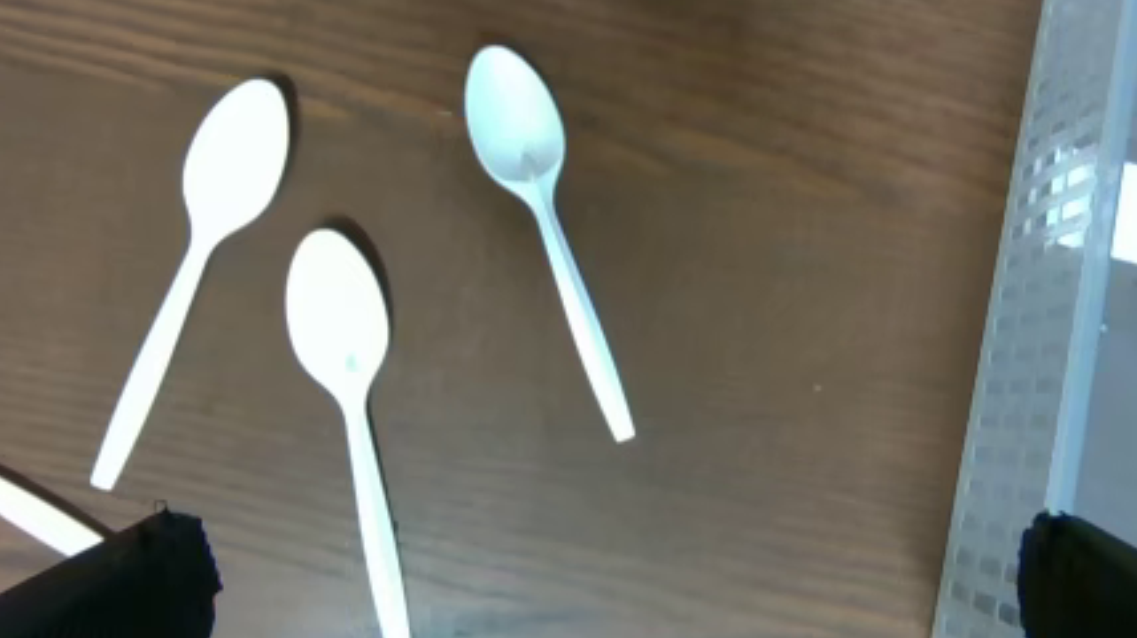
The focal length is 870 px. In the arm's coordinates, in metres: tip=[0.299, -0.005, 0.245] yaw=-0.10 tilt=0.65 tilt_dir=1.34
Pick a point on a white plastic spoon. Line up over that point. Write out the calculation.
White plastic spoon: pixel (237, 152)
Going straight down, the gripper lands at: (536, 463)
Offset right in the image ≈ -0.124 m
Offset up in the image ≈ 0.120 m
Image right, in the arm's axes = (cos(yaw), sin(yaw)) = (cos(-0.10), sin(-0.10)) = (0.995, -0.100)
Image up, in the arm's axes = (-sin(yaw), cos(yaw)) = (0.100, 0.995)
Move = offset right × image right + offset up × image up = -0.124 × (0.995, -0.100) + 0.120 × (0.100, 0.995) = (-0.111, 0.132) m
Goal = tip + move = (0.299, -0.005) + (-0.111, 0.132) = (0.188, 0.127) m
Distance to move = √((-0.111)² + 0.132²) = 0.172 m
Lined up already (within 0.02 m)? 0.172 ≥ 0.02, so no
